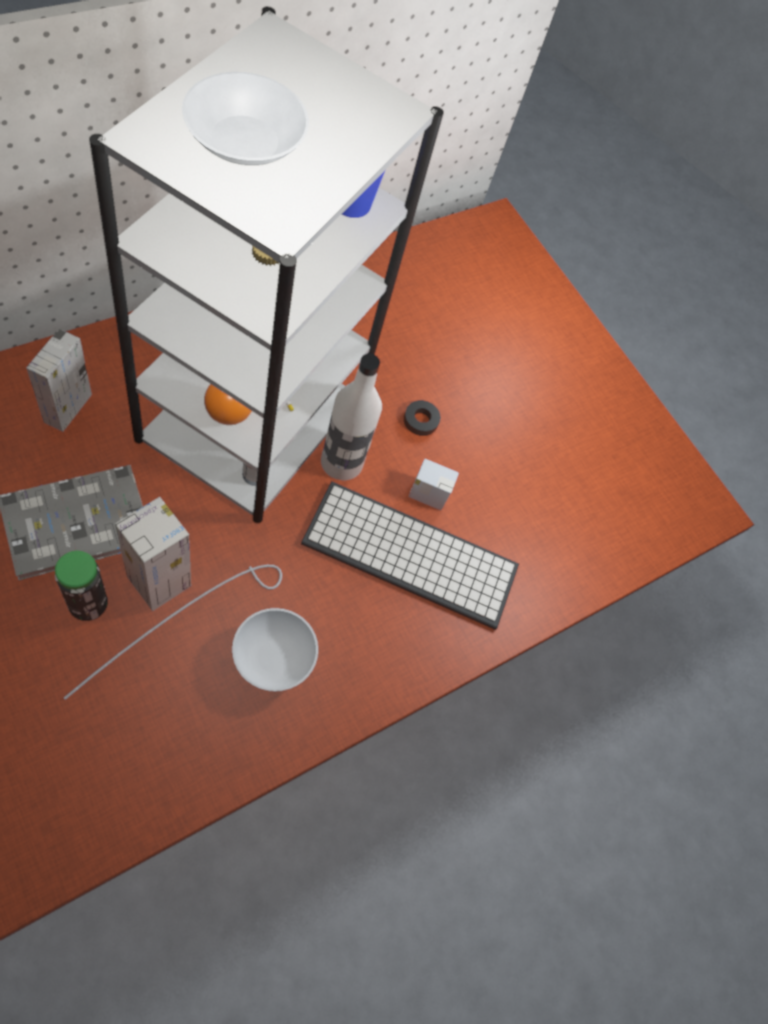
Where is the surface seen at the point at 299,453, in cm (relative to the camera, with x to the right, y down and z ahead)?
(-14.8, -10.3, 150.2)

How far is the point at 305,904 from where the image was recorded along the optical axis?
1764mm

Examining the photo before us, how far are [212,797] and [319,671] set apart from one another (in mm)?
245

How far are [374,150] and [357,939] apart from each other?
150.3 cm

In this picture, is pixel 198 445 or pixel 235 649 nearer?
pixel 235 649

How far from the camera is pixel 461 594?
143.5cm

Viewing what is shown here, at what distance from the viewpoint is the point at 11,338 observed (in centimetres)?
159.2

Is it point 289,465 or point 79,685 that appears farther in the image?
point 289,465

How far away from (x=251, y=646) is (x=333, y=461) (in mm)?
343

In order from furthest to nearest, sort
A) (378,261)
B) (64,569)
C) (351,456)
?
(378,261), (351,456), (64,569)

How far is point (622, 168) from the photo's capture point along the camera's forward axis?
116.73 inches

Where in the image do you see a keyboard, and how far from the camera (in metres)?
[411, 555], 1.453 metres

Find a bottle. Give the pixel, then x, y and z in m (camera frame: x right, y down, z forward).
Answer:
(352, 423), at (-0.050, -0.139, 1.344)

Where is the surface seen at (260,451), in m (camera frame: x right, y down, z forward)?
(-0.179, -0.087, 1.236)

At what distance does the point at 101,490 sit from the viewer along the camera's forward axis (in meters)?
1.396

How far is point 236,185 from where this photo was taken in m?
0.926

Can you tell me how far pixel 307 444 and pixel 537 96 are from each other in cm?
216.8

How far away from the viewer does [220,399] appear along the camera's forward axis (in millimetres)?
1267

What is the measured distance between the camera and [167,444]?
4.799ft
